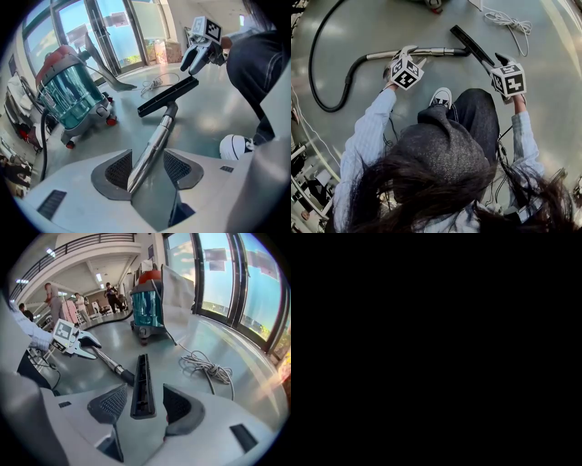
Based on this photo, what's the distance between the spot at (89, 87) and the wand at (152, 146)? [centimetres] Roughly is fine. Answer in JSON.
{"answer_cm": 38}
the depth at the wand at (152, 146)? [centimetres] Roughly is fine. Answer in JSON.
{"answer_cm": 17}
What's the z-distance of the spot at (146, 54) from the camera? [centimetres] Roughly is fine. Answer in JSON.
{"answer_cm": 140}
